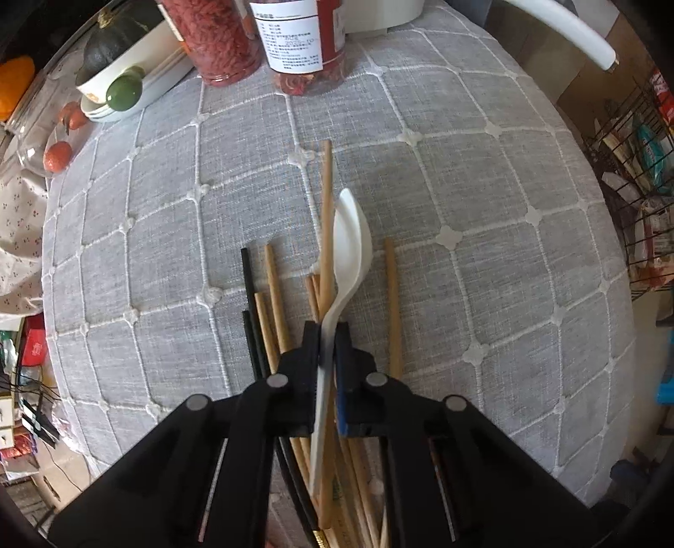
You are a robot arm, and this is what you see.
the spot at pixel x=240, y=133 camera distance: 16.0 centimetres.
estimated 3D distance, the spot at pixel x=175, y=401 to the spot at pixel x=451, y=295: 18.7 centimetres.
the spot at pixel x=197, y=183 depth estimate: 15.6 centimetres.
direct distance the spot at pixel x=240, y=133–the spot at pixel x=496, y=452: 21.4 centimetres.
the spot at pixel x=496, y=452 distance from lens: 4.5 centimetres.
